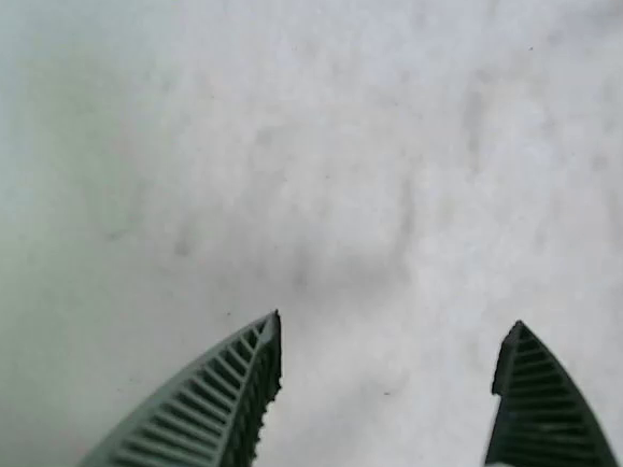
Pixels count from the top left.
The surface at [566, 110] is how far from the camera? Roughly 0.160m from the viewpoint.
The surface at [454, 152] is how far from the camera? Roughly 0.164m from the viewpoint.
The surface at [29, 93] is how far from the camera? Roughly 0.190m from the viewpoint.
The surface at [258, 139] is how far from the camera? Roughly 0.175m from the viewpoint.
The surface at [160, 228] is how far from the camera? Roughly 0.176m from the viewpoint.
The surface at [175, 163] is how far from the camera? Roughly 0.178m from the viewpoint.
